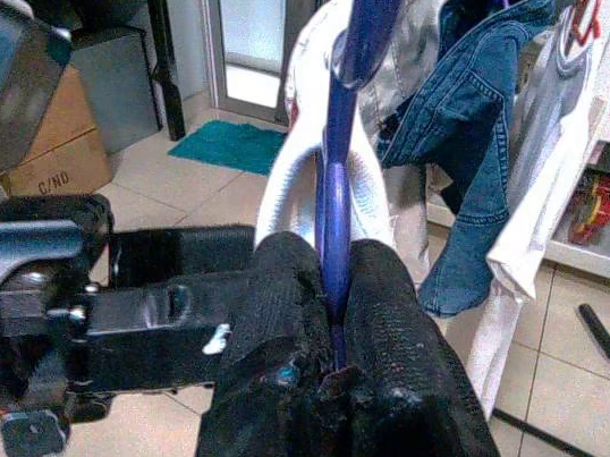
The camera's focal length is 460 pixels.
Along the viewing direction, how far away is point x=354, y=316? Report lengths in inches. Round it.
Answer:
3 inches or so.
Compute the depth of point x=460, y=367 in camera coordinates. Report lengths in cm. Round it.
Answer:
Somewhere near 7 centimeters.
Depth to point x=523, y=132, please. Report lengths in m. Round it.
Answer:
The depth is 0.53 meters.
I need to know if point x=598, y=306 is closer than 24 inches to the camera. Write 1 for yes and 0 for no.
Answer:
0
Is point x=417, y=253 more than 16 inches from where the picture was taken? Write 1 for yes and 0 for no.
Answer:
1
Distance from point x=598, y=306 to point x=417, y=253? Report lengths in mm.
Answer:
My estimate is 699 millimeters.
